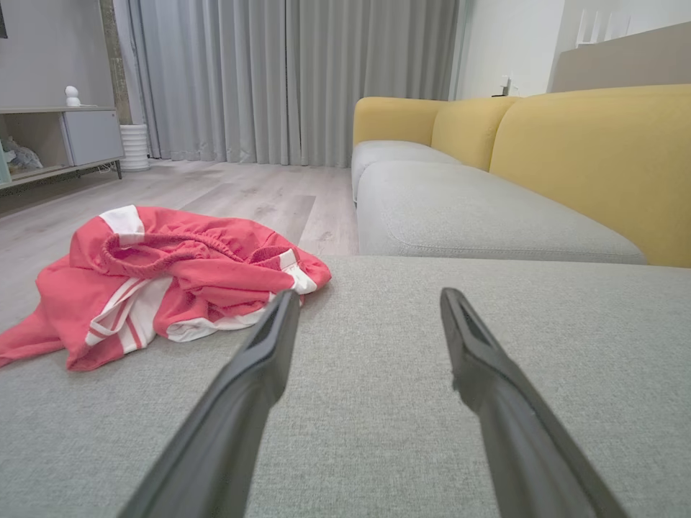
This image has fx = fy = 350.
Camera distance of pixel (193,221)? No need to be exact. Somewhere near 389 millimeters.
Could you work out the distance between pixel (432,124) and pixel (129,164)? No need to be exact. Estimated: 2489 millimeters.
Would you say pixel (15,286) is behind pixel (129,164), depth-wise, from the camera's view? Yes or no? no
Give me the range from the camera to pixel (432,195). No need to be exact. Maybe 911 millimeters.
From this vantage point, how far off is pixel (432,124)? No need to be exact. It's about 2762 millimeters away.
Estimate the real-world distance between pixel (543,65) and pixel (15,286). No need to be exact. That's roughly 2452 millimeters.
